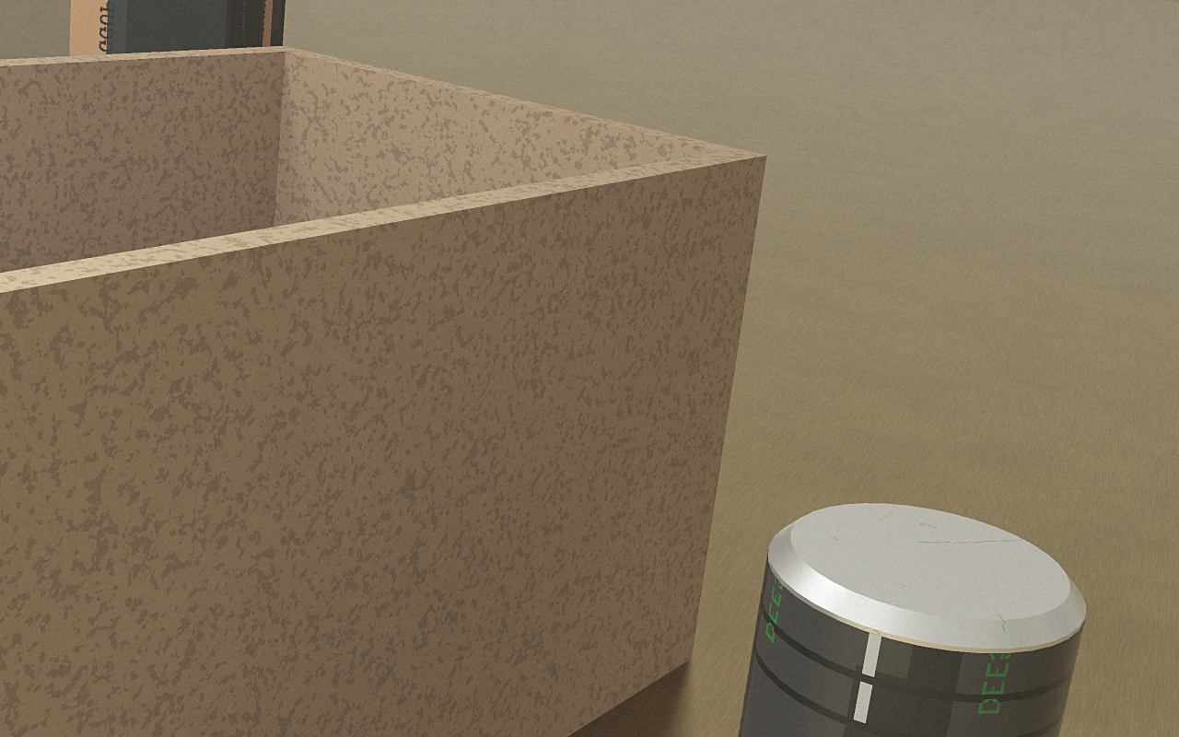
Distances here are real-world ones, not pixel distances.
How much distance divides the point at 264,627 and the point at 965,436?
51.9cm

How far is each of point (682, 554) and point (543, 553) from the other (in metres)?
0.084

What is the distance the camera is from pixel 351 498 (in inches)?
15.52

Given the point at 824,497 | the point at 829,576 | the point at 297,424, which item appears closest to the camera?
the point at 829,576

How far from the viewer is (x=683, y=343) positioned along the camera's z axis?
508 mm

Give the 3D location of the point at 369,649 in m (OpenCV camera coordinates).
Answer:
(-0.053, 0.068, 0.416)

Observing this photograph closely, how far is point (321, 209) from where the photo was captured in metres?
0.614

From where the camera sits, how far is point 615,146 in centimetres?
53.9

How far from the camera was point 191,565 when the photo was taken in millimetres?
355

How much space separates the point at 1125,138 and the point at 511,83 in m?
0.692

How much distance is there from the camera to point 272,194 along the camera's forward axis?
0.623 m

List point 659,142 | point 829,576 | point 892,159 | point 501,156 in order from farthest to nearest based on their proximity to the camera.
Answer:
point 892,159, point 501,156, point 659,142, point 829,576

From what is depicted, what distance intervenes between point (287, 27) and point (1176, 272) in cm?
110.5

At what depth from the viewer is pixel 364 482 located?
1.301ft

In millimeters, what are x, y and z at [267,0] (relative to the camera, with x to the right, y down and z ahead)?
(-147, -168, 783)

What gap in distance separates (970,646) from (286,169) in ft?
1.198

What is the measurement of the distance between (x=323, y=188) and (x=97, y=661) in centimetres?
29.8

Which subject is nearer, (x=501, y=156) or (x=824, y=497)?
(x=501, y=156)

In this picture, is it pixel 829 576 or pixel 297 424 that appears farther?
pixel 297 424

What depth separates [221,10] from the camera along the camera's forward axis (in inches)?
26.89

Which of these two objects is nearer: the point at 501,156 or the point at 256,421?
the point at 256,421

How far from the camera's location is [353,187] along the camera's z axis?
1.979 ft

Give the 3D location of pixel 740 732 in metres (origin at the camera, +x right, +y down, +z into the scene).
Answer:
(0.033, 0.079, 0.371)
